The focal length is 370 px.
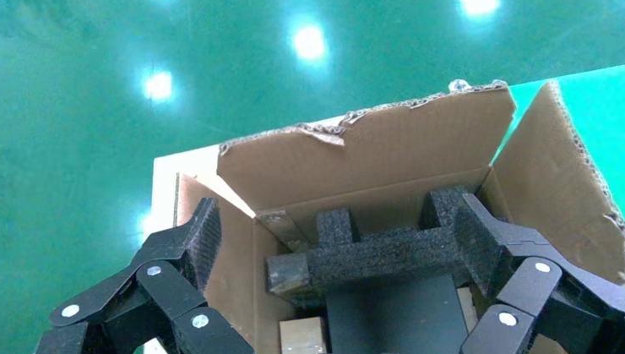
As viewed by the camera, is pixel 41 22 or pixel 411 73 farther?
pixel 41 22

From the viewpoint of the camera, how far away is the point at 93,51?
61.9 centimetres

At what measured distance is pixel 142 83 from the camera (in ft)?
1.892

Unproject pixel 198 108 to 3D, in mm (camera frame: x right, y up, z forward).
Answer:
(-167, 100, 541)

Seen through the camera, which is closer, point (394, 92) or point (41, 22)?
point (394, 92)

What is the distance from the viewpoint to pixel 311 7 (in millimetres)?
566

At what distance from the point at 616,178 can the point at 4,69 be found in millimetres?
928

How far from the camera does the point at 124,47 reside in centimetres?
60.8

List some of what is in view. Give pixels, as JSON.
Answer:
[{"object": "foam", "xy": [377, 261]}, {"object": "box", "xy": [302, 337]}, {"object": "carton", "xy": [377, 162]}]

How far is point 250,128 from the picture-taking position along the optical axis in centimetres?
51.3

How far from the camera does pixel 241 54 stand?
0.560 meters

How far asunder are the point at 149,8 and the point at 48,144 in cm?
27.5

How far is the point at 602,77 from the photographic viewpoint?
17.62 inches

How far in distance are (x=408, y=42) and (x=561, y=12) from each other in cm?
20.0

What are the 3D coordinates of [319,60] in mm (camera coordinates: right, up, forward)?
(11, 167, 531)

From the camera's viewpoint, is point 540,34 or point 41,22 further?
point 41,22

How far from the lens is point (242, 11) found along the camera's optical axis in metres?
0.588

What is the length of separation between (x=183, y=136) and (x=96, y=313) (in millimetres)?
464
